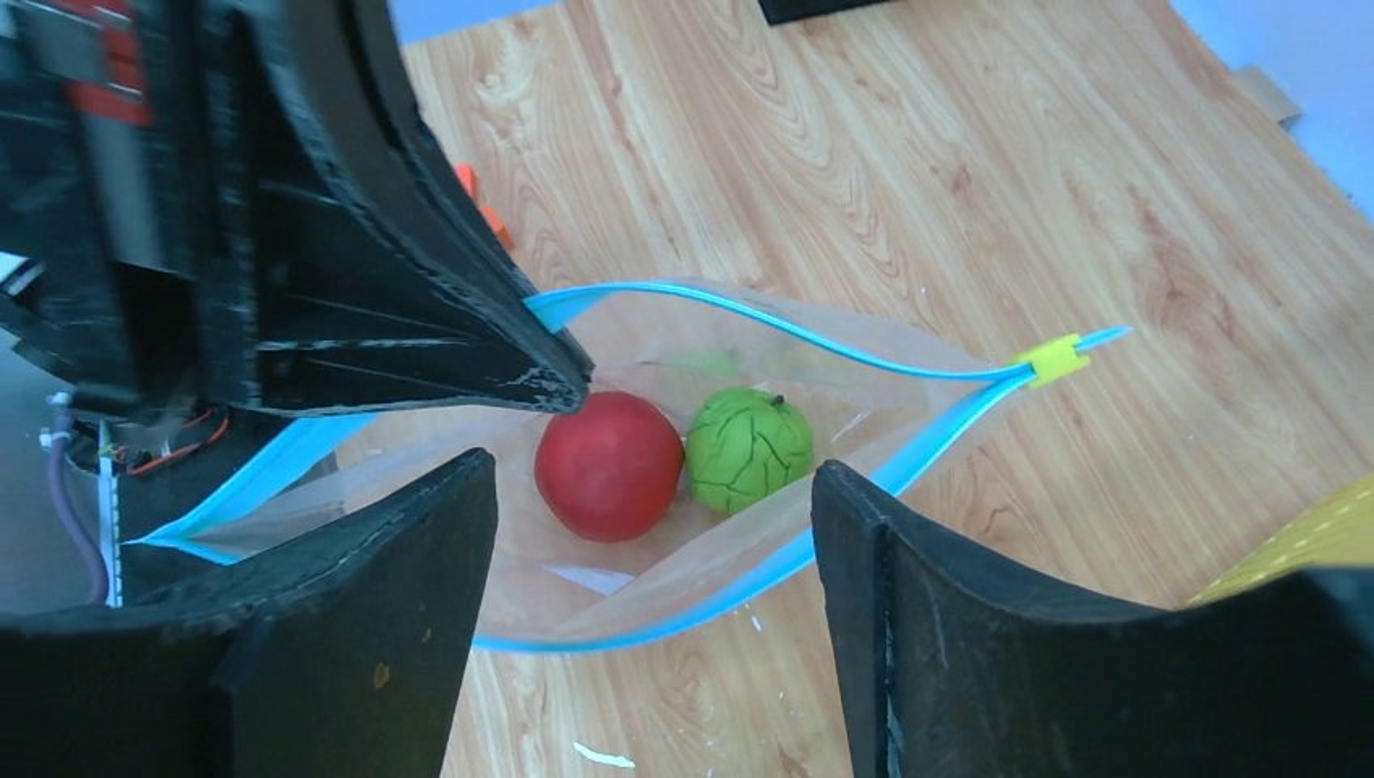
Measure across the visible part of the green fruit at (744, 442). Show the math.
True span ≈ 6.8 cm
Edge pixels: (687, 474), (801, 412)
Span in pixels = √((801 - 687)² + (474 - 412)²) = 130 px
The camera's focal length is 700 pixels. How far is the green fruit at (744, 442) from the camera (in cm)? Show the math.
Distance = focal length × true span / span in pixels = 700 × 6.8 / 130 = 36.6 cm
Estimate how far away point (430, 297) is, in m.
0.150
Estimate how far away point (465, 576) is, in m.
0.130
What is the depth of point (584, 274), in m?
0.480
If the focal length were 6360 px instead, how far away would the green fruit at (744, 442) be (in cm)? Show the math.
Distance = focal length × true span / span in pixels = 6360 × 6.8 / 130 = 332.7 cm
